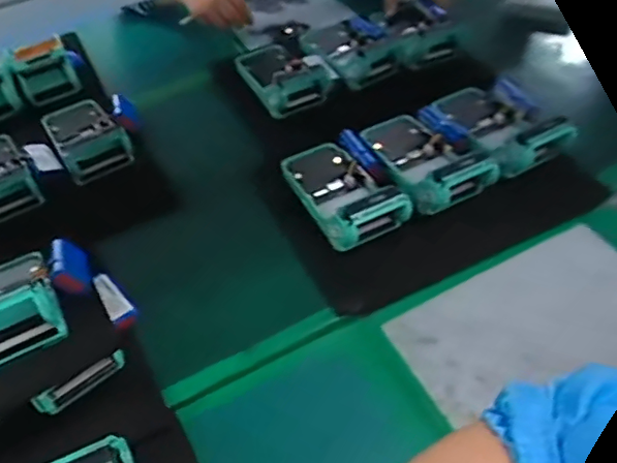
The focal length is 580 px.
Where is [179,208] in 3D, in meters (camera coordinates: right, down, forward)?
(-0.160, -0.029, 0.718)

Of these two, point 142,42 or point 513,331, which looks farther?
point 142,42

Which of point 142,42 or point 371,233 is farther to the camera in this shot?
point 142,42

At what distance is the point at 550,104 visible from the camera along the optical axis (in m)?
0.701

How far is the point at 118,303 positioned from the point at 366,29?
0.567m

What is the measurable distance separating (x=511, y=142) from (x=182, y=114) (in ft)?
1.426

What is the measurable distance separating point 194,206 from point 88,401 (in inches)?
10.82

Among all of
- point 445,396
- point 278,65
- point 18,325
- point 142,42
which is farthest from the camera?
point 142,42

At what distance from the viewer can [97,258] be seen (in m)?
0.739

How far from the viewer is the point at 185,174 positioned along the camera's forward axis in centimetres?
74.3

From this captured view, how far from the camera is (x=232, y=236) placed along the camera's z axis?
69.5 cm

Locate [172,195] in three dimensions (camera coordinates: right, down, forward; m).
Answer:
(-0.170, -0.044, 0.724)

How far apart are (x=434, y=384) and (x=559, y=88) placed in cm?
41.0

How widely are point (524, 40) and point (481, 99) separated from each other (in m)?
0.256

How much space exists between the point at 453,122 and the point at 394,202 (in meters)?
0.197

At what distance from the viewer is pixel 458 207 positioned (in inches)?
25.46

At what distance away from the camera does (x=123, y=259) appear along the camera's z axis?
2.407ft

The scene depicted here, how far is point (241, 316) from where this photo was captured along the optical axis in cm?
74.5

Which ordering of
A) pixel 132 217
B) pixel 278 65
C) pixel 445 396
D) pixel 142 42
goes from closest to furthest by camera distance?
pixel 445 396
pixel 132 217
pixel 278 65
pixel 142 42

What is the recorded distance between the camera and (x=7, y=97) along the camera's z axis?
0.839m

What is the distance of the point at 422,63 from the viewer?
0.872m

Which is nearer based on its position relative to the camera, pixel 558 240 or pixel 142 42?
pixel 558 240

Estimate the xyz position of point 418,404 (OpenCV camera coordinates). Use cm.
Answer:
(9.9, 15.6, 52.4)
